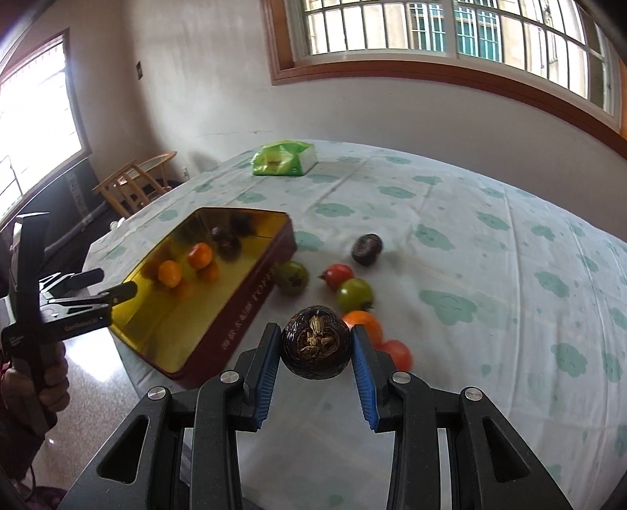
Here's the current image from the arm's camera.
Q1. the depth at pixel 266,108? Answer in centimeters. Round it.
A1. Looks like 106 centimeters.

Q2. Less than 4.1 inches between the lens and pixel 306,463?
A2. no

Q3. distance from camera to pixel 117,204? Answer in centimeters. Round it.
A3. Depth: 100 centimeters.

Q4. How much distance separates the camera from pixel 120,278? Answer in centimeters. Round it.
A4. Approximately 34 centimeters.

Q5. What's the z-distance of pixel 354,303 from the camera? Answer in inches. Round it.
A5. Roughly 9 inches from the viewpoint.

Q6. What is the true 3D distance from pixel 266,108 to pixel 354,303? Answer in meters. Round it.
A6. 1.18 meters

